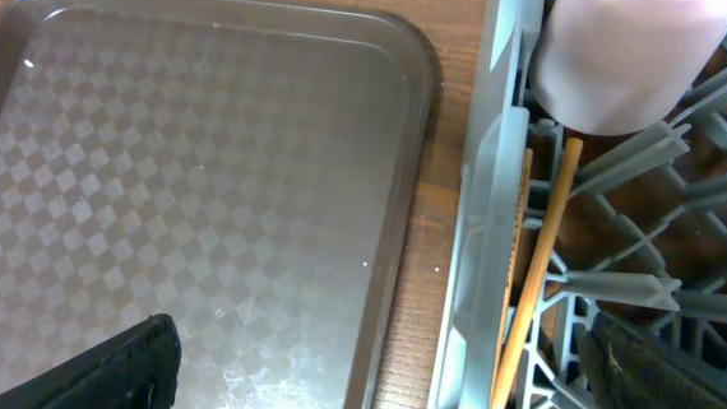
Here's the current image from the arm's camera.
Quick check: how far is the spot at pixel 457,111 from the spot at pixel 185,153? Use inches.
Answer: about 6.7in
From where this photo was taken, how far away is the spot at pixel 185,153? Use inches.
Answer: about 10.3in
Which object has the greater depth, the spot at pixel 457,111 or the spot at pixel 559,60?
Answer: the spot at pixel 457,111
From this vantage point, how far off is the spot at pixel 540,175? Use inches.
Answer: about 8.7in
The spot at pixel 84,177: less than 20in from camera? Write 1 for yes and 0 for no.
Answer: 1
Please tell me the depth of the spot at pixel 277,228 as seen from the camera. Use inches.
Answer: about 9.7in
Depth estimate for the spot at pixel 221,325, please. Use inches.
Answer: about 9.5in
